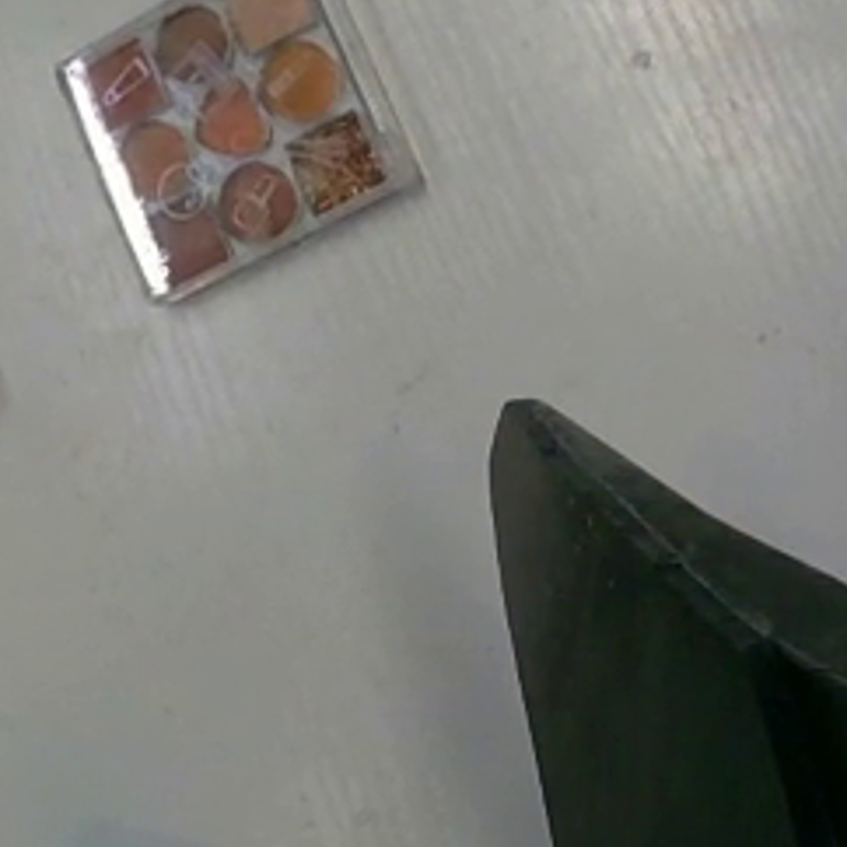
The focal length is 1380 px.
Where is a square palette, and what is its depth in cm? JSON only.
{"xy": [236, 117], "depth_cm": 32.3}
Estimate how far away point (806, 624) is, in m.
0.085
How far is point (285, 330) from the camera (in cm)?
32.1
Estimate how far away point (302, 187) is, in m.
0.317
